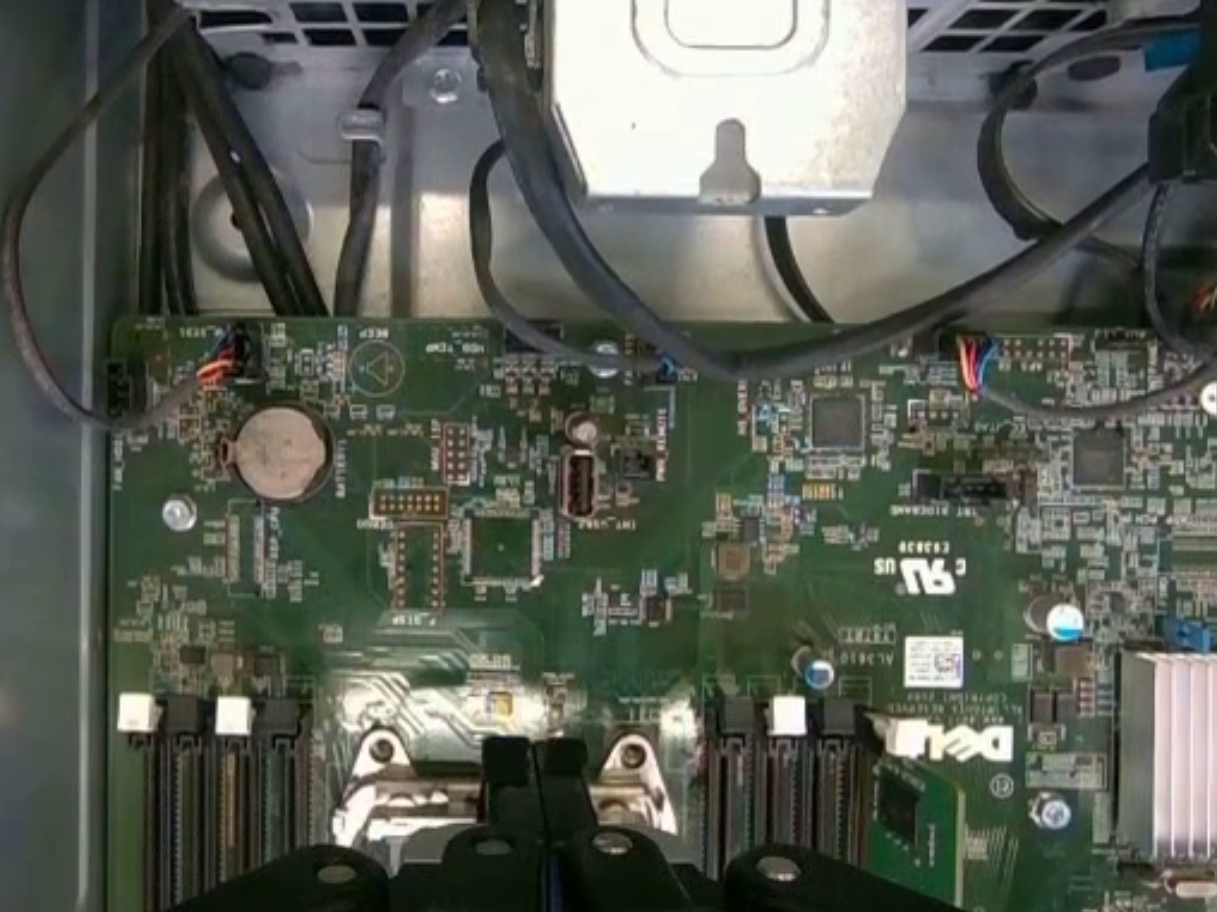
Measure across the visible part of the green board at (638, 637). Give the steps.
Actual size ≈ 22.5 cm
Opposite edges: (111, 615), (1116, 658)
Size in pixels = √((1116 − 111)² + (658 − 615)²) = 1006 px
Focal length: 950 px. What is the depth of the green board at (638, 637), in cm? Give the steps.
Depth = focal length × actual size ÷ size in pixels = 950 × 22.5 ÷ 1006 = 21.2 cm
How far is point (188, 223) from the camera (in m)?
0.229
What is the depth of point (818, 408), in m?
0.210
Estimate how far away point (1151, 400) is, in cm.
20.7
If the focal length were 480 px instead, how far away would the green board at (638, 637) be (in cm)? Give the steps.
Depth = focal length × actual size ÷ size in pixels = 480 × 22.5 ÷ 1006 = 10.7 cm
